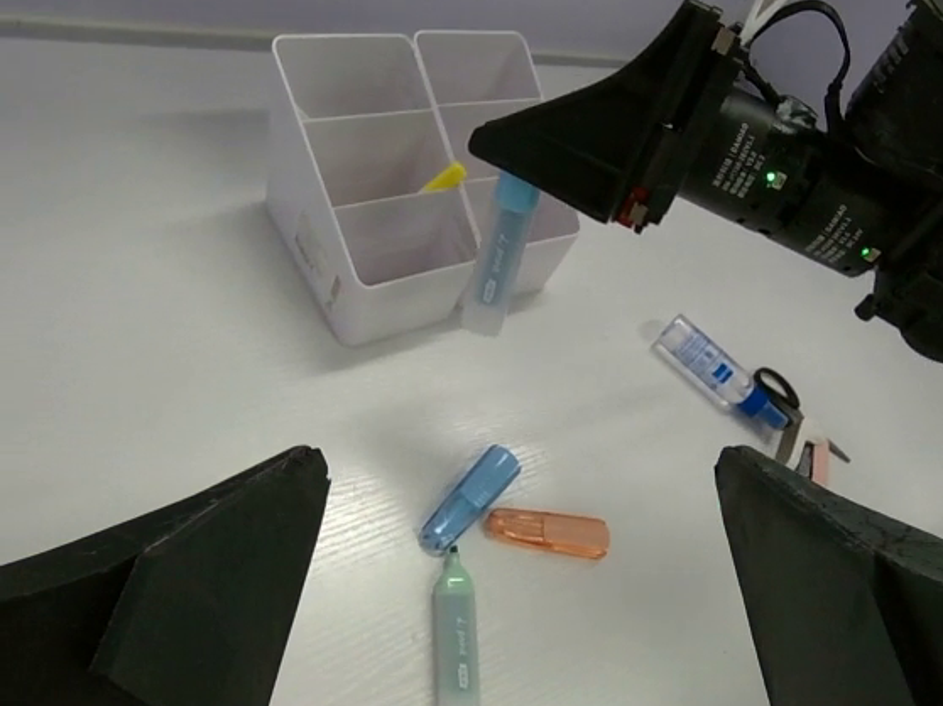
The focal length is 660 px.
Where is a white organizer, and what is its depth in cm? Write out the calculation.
Pixel: (377, 240)
Edges: (399, 331), (406, 37)
Size in pixels = sqrt((406 - 399)**2 + (331 - 37)**2) = 294 px
Actual size ~ 19.8 cm
Depth = focal length * actual size / size in pixels = 660 * 19.8 / 294 = 44.4 cm
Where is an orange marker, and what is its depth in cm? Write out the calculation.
Pixel: (553, 532)
Edges: (485, 523), (609, 540)
Size in pixels = sqrt((609 - 485)**2 + (540 - 523)**2) = 125 px
Actual size ~ 8.6 cm
Depth = focal length * actual size / size in pixels = 660 * 8.6 / 125 = 45.4 cm
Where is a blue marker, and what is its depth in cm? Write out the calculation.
Pixel: (516, 198)
Edges: (480, 249), (521, 261)
Size in pixels = sqrt((521 - 480)**2 + (261 - 249)**2) = 43 px
Actual size ~ 2.3 cm
Depth = focal length * actual size / size in pixels = 660 * 2.3 / 43 = 35.3 cm
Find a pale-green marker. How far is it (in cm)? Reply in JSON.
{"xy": [452, 595], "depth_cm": 38.6}
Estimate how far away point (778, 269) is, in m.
0.712
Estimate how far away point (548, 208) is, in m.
0.522
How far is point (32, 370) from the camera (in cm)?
37.0
